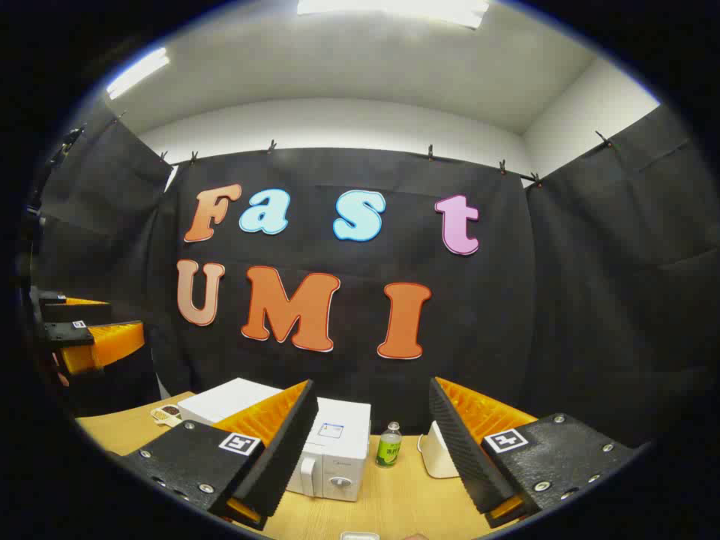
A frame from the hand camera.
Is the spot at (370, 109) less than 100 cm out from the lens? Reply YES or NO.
NO
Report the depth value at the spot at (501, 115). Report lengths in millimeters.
The spot at (501, 115) sits about 1428 mm away.
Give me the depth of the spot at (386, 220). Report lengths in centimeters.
About 84.3 cm.
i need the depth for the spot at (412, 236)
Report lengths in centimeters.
Looks like 82.2 cm.
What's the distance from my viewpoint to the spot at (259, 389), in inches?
Close to 21.3 in.
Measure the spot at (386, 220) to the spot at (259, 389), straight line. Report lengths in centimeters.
It comes to 75.4 cm.
